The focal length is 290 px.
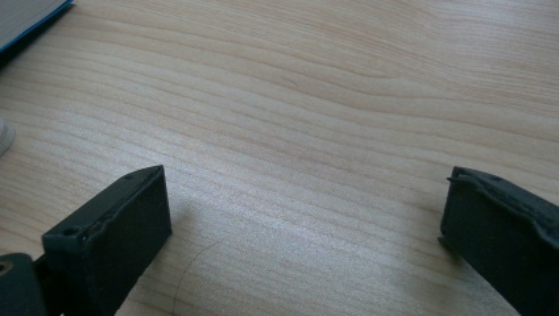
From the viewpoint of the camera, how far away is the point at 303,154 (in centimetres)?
10.8

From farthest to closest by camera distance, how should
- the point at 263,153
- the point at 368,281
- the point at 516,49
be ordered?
the point at 516,49 > the point at 263,153 > the point at 368,281

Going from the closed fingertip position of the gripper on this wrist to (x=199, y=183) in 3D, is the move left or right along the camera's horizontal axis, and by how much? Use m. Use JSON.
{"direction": "left", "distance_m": 0.037}

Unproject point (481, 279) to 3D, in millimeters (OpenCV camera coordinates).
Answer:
(63, 38, 88)

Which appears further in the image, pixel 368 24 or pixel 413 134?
pixel 368 24

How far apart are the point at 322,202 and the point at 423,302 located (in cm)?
4.3

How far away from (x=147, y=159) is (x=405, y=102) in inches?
4.16

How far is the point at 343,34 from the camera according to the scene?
0.137m

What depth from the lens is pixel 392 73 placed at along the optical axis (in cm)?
12.6

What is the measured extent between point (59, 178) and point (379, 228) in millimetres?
116

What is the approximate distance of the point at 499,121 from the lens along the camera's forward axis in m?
0.114

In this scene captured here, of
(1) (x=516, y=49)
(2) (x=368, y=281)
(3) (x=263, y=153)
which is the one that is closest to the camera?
(2) (x=368, y=281)

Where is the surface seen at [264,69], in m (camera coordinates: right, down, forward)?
(-0.007, -0.039, 0.127)

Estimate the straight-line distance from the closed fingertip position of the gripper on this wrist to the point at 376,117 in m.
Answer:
0.038

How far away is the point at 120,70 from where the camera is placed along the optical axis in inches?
5.05

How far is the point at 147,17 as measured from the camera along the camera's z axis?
144 mm

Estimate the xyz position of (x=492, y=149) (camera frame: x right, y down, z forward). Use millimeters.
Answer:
(81, -3, 108)

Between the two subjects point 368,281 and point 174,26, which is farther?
point 174,26

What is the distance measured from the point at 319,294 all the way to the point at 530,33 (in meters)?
0.155

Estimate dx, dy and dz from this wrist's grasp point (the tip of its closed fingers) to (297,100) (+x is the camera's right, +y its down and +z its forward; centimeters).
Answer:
(-0.1, -3.0, 0.7)

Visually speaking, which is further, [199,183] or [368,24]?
[368,24]

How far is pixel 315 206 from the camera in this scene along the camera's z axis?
99mm

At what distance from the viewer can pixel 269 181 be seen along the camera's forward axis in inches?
4.08

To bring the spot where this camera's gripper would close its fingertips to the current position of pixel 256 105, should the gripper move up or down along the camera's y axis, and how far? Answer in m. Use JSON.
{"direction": "up", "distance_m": 0.028}

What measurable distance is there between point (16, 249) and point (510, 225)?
0.462ft

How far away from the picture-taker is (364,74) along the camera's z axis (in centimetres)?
12.5
